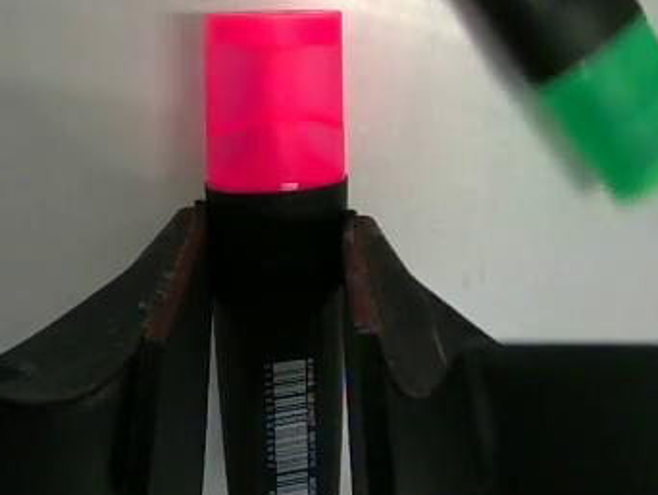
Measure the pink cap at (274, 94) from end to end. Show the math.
True size: about 3.1 cm
Opposite edges: (273, 12), (276, 191)
Size in the image = sqrt((276 - 273)^2 + (191 - 12)^2) = 179 px
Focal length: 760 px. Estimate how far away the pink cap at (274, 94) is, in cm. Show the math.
Depth = focal length * true size / size in the image = 760 * 3.1 / 179 = 13.2 cm
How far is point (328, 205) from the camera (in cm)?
13.6
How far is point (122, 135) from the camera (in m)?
0.151
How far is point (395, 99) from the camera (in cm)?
15.8
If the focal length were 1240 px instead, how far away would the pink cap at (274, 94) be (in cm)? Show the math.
Depth = focal length * true size / size in the image = 1240 * 3.1 / 179 = 21.5 cm
